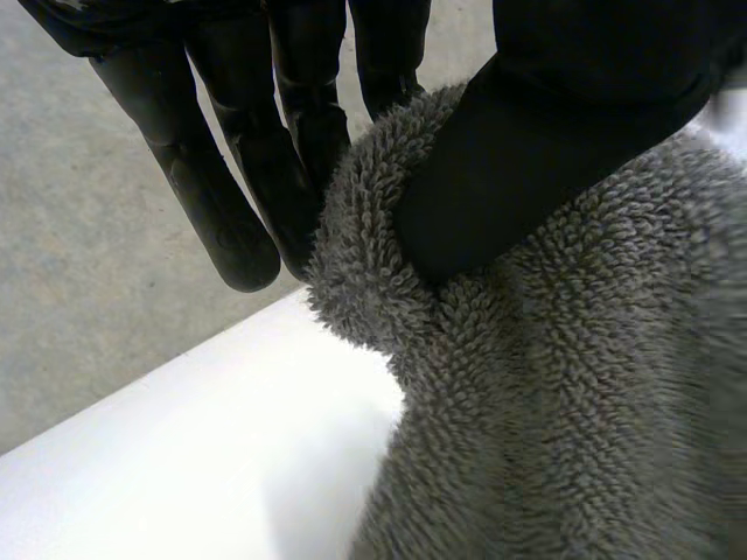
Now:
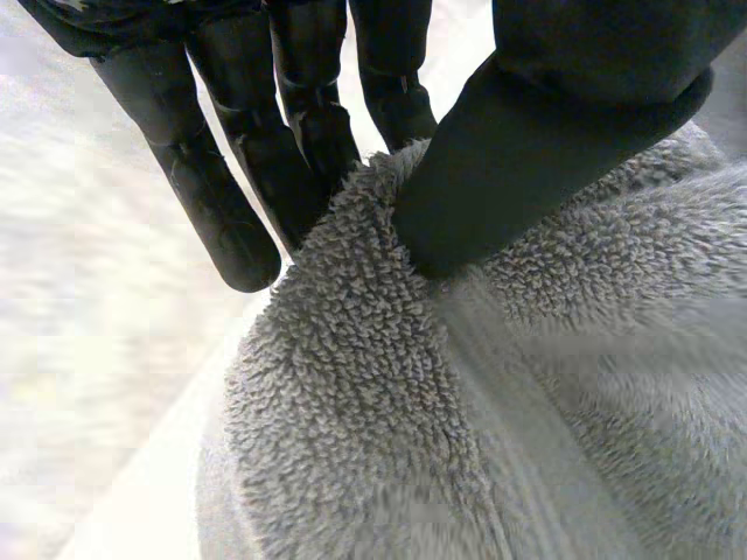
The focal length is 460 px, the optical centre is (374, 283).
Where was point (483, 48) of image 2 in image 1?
hidden
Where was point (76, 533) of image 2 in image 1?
[17, 441]
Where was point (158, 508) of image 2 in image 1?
[95, 448]
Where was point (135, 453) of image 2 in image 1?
[106, 389]
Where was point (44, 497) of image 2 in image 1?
[6, 393]
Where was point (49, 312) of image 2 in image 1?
[91, 224]
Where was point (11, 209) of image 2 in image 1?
[101, 121]
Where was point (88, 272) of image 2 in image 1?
[140, 203]
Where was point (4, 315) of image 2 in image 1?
[51, 211]
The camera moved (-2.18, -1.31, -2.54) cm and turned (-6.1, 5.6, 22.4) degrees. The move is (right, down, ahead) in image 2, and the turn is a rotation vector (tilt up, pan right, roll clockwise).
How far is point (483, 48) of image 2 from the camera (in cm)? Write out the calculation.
In image 1: hidden, so can't triangulate
Depth ≈ 75.3 cm
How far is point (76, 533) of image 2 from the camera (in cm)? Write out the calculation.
In image 1: (17, 441)
Lens distortion: small
Without the rotation = (17, 441) rotated by (6.1, -5.6, -22.4) degrees = (43, 533)
Disparity in x = 43 - 76 = -33 px
Pixels from centre = 43 - 374 = -331 px
Depth = (focal length * move right - pixels from centre * move ahead) / disparity = (460 * (-2.18) - (-331) * (-2.54)) / (-33) = (-1002.8 - 840.74) / (-33) = -1843.54 / (-33) = 55.9 cm
